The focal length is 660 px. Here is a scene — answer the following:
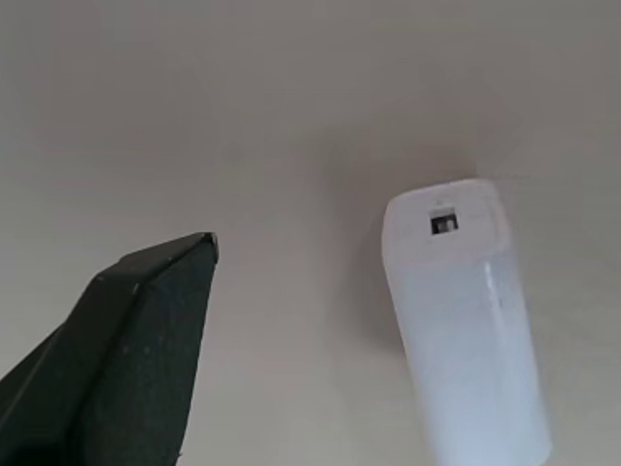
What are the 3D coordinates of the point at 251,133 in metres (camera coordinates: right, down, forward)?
(-0.012, -0.021, 0.140)

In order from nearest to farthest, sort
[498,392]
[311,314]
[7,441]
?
[7,441] → [498,392] → [311,314]

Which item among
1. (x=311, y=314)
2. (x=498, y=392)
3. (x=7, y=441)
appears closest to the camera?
(x=7, y=441)

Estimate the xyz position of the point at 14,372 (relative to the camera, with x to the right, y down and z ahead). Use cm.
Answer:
(-2.9, 1.4, 6.8)

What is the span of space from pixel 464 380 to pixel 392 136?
0.167 ft

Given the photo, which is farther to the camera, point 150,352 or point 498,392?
point 498,392

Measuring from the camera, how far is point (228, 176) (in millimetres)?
144

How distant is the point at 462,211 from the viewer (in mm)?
118

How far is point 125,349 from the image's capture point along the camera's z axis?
0.230 feet

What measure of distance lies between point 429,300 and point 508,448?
3.4 cm

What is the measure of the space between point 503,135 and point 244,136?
0.05 meters

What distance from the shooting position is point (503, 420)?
120mm

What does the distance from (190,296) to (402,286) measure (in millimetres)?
40

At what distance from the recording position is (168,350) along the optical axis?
83 millimetres

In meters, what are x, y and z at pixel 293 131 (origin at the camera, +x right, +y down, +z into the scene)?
(-0.004, -0.021, 0.138)

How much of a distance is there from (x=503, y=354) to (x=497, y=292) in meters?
0.01

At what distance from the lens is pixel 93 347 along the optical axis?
0.07 m

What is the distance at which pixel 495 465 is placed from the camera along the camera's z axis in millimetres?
124

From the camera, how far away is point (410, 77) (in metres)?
0.13

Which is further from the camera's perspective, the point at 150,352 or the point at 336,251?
the point at 336,251

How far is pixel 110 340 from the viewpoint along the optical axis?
6.9 centimetres

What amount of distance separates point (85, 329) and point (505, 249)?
0.07 meters
